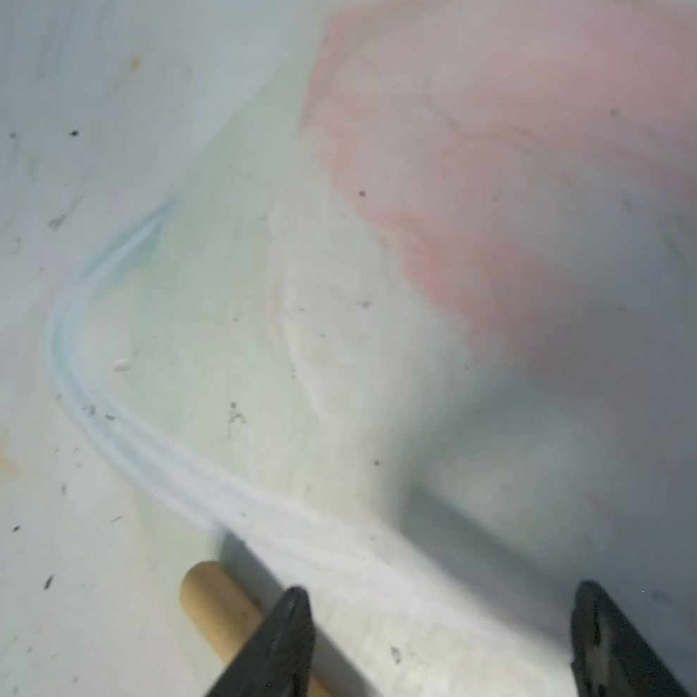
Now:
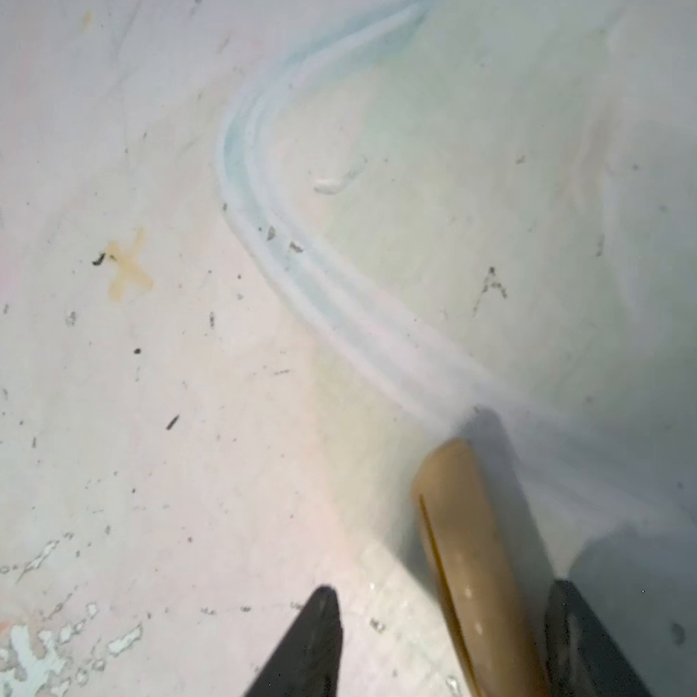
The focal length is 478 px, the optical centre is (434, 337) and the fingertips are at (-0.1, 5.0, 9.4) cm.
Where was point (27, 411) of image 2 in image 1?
out of view
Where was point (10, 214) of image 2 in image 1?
out of view
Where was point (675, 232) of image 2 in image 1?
[333, 351]
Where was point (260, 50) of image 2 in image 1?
[63, 271]
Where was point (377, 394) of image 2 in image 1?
[180, 520]
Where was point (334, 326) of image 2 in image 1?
[144, 473]
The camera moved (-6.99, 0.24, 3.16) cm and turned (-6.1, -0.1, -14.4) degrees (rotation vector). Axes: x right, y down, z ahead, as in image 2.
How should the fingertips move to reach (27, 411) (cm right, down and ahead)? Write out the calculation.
Same point in image 1: out of view, so can't triangulate
Estimated depth ≈ 16.3 cm
Right of the camera ≈ -14.0 cm
Down from the camera ≈ 2.4 cm
From the fingertips = (right, down, depth) - fingertips = (-14.0, 2.4, 16.3) - (-0.1, 5.0, 9.4) = (-13.9, -2.6, 6.9) cm
Would closing now pinch that exact spot? no
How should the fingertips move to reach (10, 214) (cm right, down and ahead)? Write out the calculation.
Same point in image 1: out of view, so can't triangulate
Estimated depth ≈ 17.0 cm
Right of the camera ≈ -15.2 cm
Down from the camera ≈ -4.1 cm
From the fingertips = (right, down, depth) - fingertips = (-15.2, -4.1, 17.0) - (-0.1, 5.0, 9.4) = (-15.1, -9.1, 7.6) cm
Would closing now pinch that exact spot? no
